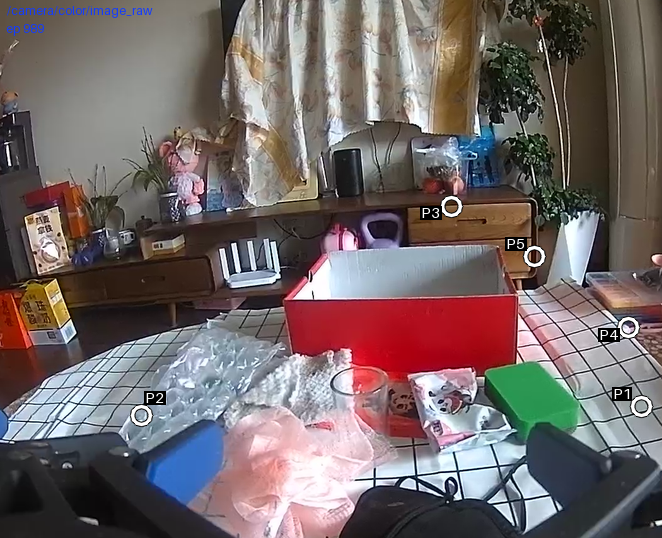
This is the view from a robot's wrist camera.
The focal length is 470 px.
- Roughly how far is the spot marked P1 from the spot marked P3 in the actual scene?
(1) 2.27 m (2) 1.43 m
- 2
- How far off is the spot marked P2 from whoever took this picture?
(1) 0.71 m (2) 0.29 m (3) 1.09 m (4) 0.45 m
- 4
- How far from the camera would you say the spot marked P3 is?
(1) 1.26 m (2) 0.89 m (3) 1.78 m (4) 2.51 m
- 3
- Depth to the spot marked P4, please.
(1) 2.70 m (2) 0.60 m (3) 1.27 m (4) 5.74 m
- 2
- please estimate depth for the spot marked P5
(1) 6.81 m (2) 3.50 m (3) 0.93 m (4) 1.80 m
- 4
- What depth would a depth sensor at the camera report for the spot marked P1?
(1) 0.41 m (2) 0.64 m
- 1
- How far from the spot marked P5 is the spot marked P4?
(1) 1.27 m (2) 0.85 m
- 1
